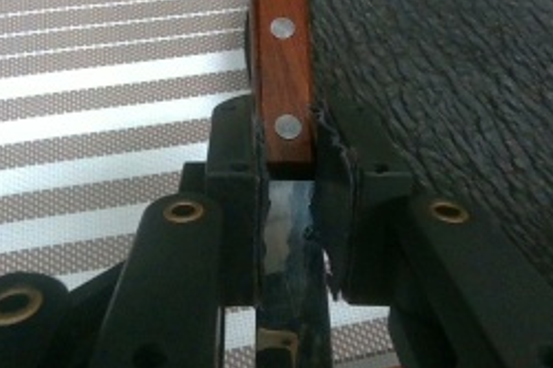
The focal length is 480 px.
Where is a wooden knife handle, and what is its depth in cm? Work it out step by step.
Pixel: (278, 36)
Edge pixels: (250, 27), (307, 23)
Size in the image = sqrt((307 - 250)^2 + (27 - 23)^2) = 57 px
True size ≈ 1.3 cm
Depth = focal length * true size / size in the image = 480 * 1.3 / 57 = 10.9 cm
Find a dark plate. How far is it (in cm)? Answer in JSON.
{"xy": [503, 31], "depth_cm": 22.2}
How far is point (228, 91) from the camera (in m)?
0.212
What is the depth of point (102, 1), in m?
0.237
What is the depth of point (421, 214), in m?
0.071
